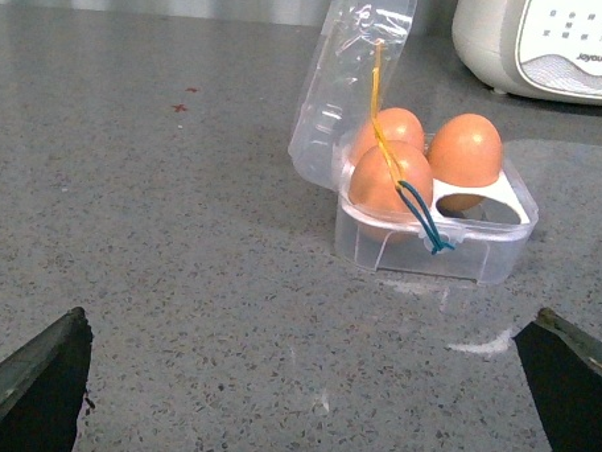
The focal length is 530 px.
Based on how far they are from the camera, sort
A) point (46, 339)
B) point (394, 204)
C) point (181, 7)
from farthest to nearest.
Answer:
1. point (181, 7)
2. point (394, 204)
3. point (46, 339)

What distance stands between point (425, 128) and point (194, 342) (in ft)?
0.991

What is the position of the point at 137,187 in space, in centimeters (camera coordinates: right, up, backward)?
(-10.4, 2.5, -33.0)

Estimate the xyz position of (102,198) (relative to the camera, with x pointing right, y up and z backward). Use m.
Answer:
(-0.122, 0.017, -0.314)

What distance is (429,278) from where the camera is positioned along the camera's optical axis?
0.919 feet

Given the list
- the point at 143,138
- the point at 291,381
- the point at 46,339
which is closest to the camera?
the point at 46,339

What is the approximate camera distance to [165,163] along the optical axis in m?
0.361

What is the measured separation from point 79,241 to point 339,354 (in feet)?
0.496

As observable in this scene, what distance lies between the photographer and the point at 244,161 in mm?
371

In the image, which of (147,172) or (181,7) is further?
(181,7)

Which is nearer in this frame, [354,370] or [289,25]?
[354,370]

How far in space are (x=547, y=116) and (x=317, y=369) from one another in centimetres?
39.1

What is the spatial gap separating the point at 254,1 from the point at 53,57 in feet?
1.008

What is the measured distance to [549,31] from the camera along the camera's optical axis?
0.466 metres

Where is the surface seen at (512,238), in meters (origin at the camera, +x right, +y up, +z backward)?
(0.102, -0.006, -0.263)

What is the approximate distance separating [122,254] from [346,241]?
4.65 inches

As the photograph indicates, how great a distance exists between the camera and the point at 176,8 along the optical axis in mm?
736

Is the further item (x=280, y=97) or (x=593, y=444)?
(x=280, y=97)

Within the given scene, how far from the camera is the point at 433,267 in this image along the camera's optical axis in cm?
27.6

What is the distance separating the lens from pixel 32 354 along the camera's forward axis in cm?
8.0

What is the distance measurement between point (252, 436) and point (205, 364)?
0.039 m

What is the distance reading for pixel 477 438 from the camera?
20.2 centimetres

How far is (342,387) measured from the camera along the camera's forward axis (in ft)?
0.705
